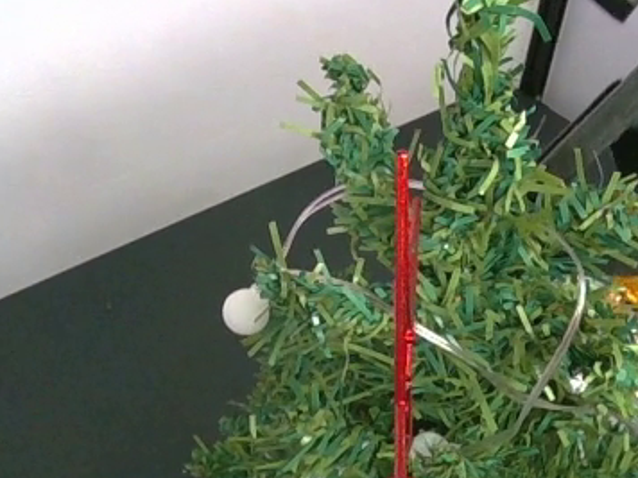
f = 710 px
> Can you tell me which is farther away, the tree at (488, 376) or the spot at pixel (271, 129)?
the spot at pixel (271, 129)
> What is the Euclidean distance between the tree at (488, 376) and the spot at pixel (574, 221)?
5.3 centimetres
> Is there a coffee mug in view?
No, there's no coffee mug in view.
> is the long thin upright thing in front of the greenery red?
Yes, it's red.
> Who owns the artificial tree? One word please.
Unknown
